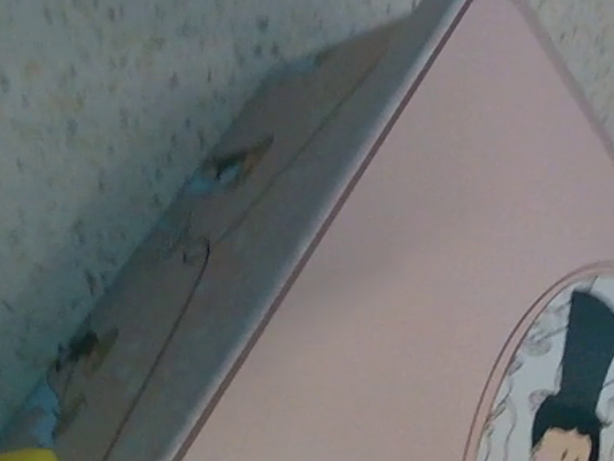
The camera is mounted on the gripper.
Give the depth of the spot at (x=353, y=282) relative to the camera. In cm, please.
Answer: About 11.8 cm.
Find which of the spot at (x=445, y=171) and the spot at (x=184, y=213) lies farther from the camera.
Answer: The spot at (x=184, y=213).
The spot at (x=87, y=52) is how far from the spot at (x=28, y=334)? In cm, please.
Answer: About 7.8 cm.
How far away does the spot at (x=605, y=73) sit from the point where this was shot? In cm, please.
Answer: About 32.6 cm.
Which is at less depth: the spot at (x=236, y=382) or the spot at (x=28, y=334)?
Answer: The spot at (x=236, y=382).
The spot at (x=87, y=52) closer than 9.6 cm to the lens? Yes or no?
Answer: No.
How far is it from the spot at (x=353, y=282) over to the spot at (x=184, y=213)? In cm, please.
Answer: About 7.0 cm.
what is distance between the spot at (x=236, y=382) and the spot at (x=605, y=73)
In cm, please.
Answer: About 29.9 cm.
